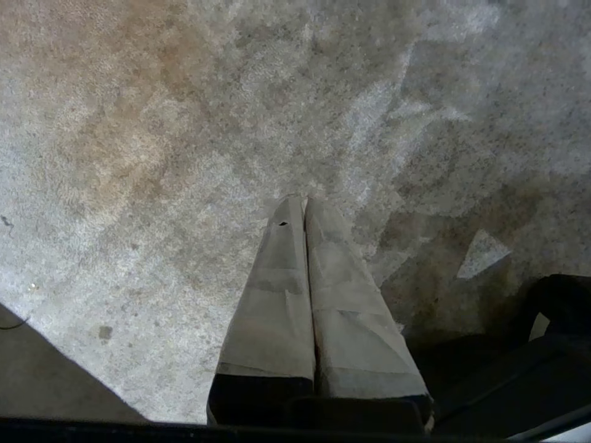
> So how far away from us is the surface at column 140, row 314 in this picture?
about 50.6 cm
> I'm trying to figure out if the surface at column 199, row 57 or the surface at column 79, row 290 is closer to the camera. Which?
the surface at column 199, row 57
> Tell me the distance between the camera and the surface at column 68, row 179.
about 45.4 cm
